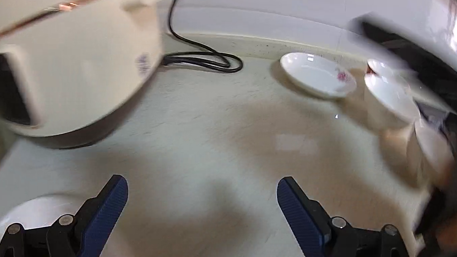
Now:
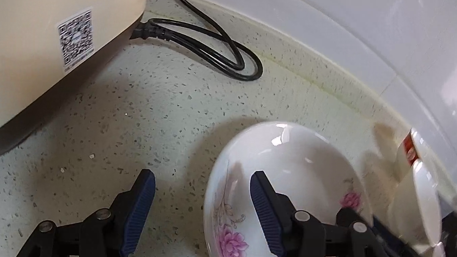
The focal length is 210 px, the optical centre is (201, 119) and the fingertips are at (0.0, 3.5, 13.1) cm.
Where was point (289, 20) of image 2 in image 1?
[249, 25]
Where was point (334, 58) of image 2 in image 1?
[289, 39]
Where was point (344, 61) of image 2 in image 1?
[298, 37]
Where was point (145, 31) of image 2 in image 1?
[166, 61]
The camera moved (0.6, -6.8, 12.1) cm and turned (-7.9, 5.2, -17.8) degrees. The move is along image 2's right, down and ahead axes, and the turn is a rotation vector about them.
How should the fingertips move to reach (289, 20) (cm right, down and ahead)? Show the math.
In image 1: (249, 25)
Lens distortion: too large to triangulate
Estimated depth ~ 23.1 cm
Right of the camera ~ 11.3 cm
Down from the camera ~ -12.7 cm
From the fingertips = (right, down, depth) - fingertips = (11.3, -12.7, 23.1) - (0.0, 3.5, 13.1) = (11.3, -16.2, 10.0) cm
Is that point where the fingertips would close? no
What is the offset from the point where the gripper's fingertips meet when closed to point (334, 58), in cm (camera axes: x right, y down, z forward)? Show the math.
In image 1: (289, 39)
Lens distortion: too large to triangulate
Estimated depth ~ 24.3 cm
Right of the camera ~ 18.7 cm
Down from the camera ~ -8.6 cm
From the fingertips = (right, down, depth) - fingertips = (18.7, -8.6, 24.3) - (0.0, 3.5, 13.1) = (18.7, -12.1, 11.2) cm
Is that point where the fingertips would close? no
